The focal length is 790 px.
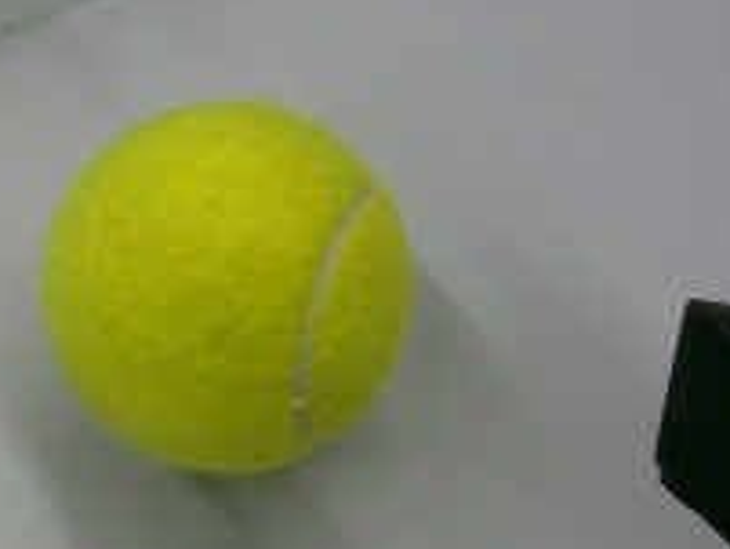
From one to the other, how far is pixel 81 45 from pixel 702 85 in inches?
6.46

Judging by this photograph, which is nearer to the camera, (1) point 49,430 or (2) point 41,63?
(1) point 49,430

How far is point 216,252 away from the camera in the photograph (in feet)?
0.366

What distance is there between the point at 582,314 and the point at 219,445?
0.319 feet

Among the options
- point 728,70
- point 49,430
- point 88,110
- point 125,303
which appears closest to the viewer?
point 125,303

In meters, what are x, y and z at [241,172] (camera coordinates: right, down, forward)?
(-0.018, -0.015, 0.116)

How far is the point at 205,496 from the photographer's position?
157 mm

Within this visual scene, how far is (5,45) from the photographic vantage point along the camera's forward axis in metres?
0.205

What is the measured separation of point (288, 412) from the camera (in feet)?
0.396

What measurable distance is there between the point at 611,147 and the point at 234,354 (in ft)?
0.435

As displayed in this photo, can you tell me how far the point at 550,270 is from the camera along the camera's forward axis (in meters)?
0.192

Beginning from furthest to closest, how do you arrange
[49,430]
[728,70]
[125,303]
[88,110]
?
[728,70], [88,110], [49,430], [125,303]

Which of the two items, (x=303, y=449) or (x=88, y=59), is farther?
(x=88, y=59)

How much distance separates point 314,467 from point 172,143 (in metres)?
0.076

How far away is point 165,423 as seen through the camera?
0.389 feet

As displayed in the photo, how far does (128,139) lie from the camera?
12.6 cm

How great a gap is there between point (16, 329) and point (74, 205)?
0.195 feet

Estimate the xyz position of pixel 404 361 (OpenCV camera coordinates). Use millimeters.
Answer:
(8, 19, 176)

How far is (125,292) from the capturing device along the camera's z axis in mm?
113

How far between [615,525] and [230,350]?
94mm

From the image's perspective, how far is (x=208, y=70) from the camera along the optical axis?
20.8 centimetres

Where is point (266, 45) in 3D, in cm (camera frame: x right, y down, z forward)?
(-2.7, -6.2, 21.4)

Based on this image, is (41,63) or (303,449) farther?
(41,63)
